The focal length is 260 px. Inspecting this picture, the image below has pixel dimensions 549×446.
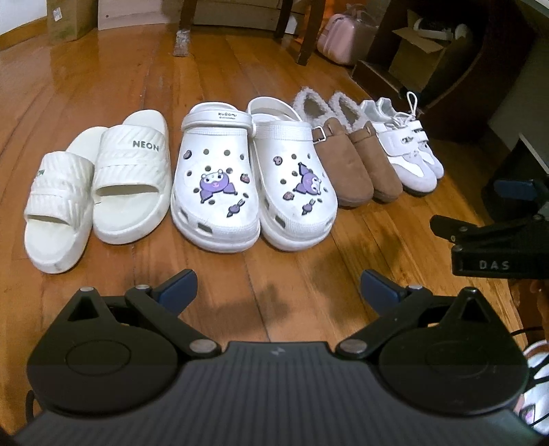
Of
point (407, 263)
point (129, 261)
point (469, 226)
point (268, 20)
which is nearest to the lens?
point (469, 226)

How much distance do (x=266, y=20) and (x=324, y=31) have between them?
11.11 inches

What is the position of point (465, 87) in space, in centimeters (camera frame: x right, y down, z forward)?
(59.7, -43.0, 56.6)

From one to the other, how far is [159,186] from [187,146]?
6.4 centimetres

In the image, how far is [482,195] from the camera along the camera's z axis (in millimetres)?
607

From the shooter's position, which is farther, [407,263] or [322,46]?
[322,46]

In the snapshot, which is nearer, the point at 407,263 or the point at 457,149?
the point at 407,263

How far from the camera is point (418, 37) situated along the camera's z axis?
58.9 centimetres

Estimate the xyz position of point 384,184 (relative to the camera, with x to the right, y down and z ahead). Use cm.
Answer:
(18.7, -6.7, 42.2)

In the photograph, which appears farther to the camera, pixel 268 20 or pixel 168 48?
pixel 268 20

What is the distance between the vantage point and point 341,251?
367 mm

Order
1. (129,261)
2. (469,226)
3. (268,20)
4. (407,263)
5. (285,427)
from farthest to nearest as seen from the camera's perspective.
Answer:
(268,20), (407,263), (129,261), (469,226), (285,427)

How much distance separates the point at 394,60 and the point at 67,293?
111.7cm

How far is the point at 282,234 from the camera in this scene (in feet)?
1.032

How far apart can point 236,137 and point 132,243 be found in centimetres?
19.4

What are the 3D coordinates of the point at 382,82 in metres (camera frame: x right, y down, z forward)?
(0.350, -0.471, 0.716)

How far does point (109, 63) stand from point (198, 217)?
26.81 inches

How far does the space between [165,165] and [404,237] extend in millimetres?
406

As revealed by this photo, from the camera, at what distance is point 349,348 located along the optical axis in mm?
61

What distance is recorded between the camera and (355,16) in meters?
0.751

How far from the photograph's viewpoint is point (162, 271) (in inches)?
11.32

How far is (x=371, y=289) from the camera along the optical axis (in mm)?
124

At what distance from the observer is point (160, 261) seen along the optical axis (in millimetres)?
293
